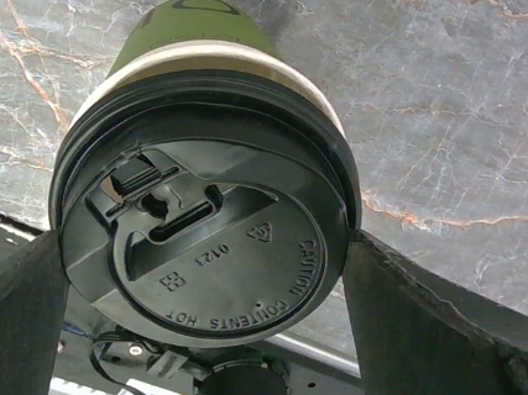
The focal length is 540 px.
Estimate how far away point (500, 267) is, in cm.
35.2
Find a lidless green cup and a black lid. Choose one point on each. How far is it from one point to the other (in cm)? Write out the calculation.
Lidless green cup: at (179, 40), depth ≈ 15.8 cm
Black lid: at (204, 206), depth ≈ 13.5 cm
Offset across the image ≈ 4.9 cm
Depth offset = 15.8 − 13.5 = 2.3 cm
Straight-line distance = √(offset across the image² + depth offset²) = √(4.9² + 2.3²) = 5.4 cm
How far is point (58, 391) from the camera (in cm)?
39.4
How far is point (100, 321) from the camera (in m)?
0.354
